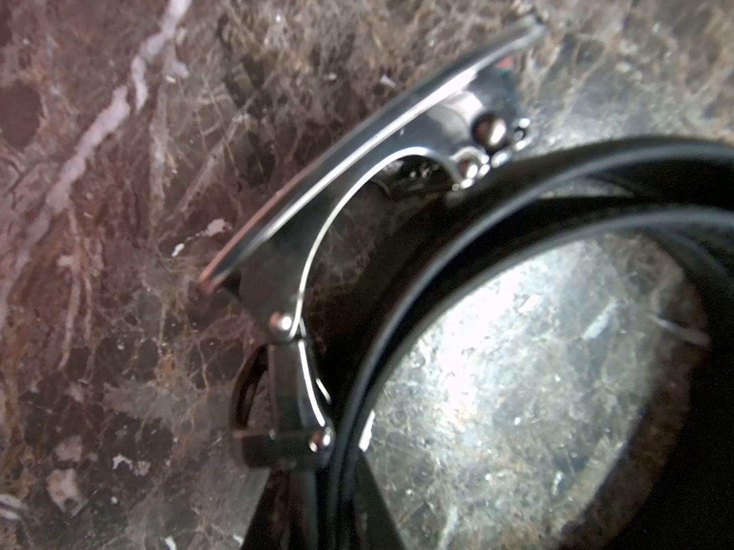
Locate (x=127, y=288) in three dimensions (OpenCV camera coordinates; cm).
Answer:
(-7.1, 0.4, 9.1)

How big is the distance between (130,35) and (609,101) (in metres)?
0.125

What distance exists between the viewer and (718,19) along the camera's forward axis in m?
0.096

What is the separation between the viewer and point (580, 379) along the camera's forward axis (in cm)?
11.0

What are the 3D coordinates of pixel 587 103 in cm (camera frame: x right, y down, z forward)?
(5.6, -4.1, 9.6)

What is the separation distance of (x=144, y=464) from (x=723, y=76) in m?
0.192

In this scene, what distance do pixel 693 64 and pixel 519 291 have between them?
66 mm

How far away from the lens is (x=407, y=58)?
0.292 feet

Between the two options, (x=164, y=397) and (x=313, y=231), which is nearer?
(x=313, y=231)

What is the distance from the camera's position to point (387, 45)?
0.088 m

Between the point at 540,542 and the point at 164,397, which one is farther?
the point at 540,542

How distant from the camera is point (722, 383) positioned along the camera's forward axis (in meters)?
0.112

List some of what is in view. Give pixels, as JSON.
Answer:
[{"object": "strap", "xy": [526, 190]}]

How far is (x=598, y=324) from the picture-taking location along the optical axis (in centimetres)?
10.8

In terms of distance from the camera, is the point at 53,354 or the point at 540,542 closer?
the point at 53,354

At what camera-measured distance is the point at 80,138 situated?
83 mm

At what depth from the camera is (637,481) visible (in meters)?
0.119

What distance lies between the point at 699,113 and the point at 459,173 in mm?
71
